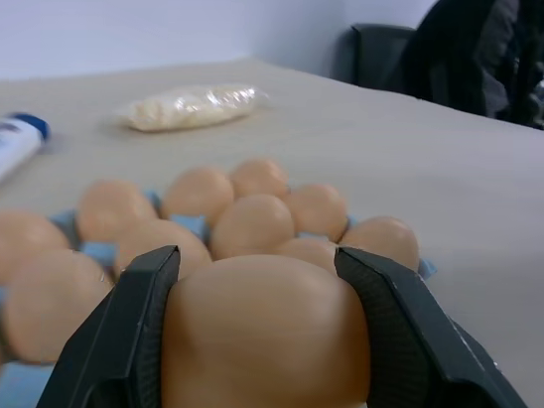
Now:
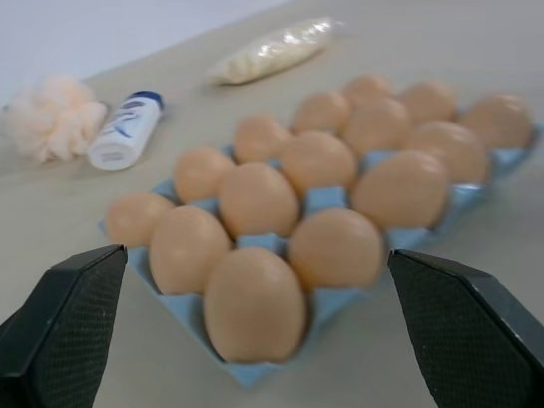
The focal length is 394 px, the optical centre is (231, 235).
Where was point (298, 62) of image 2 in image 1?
[216, 123]
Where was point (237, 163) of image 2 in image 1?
[77, 235]
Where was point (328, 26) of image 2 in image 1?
[253, 95]
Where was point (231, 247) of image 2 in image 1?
[3, 367]
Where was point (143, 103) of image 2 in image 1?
[18, 129]
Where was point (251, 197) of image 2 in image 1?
[44, 302]
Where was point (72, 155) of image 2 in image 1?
out of view
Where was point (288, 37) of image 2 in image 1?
[209, 96]
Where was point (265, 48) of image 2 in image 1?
[181, 101]
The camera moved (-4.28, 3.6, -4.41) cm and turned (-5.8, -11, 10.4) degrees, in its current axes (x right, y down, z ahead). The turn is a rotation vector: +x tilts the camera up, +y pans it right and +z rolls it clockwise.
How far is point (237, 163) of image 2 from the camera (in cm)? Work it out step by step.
In image 1: (77, 235)
Lens distortion: small
With the camera's turn undone = (77, 235) rotated by (5.8, 11, -10.4) degrees = (157, 216)
Shift in x = 157 - 237 = -80 px
Pixels from centre = 157 - 231 = -74 px
Depth = (focal length * move right - pixels from centre * move ahead) / shift = (394 * (-4.28) - (-74) * (-4.41)) / (-80) = (-1686.32 - 326.34) / (-80) = -2012.66 / (-80) = 25.2 cm
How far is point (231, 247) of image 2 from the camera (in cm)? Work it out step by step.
In image 1: (3, 367)
Lens distortion: small
With the camera's turn undone = (3, 367) rotated by (5.8, 11, -10.4) degrees = (120, 344)
Shift in x = 120 - 231 = -111 px
Pixels from centre = 120 - 231 = -111 px
Depth = (focal length * move right - pixels from centre * move ahead) / shift = (394 * (-4.28) - (-111) * (-4.41)) / (-111) = (-1686.32 - 489.51) / (-111) = -2175.83 / (-111) = 19.6 cm
